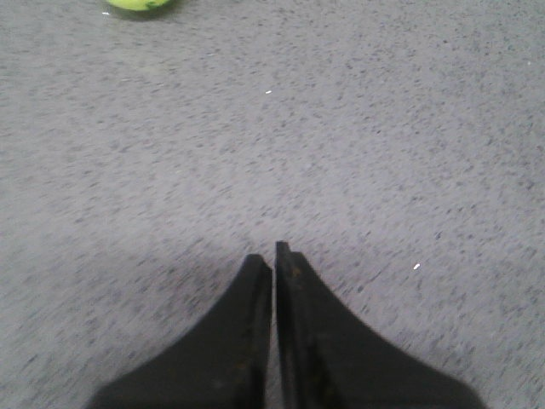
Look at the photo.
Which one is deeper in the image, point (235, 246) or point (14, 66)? Point (14, 66)
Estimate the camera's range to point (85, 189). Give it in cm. Approximately 25.0 centimetres
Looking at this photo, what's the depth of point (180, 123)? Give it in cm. Approximately 27.3 centimetres
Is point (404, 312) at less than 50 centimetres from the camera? Yes
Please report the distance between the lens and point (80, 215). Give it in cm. Approximately 24.3 centimetres
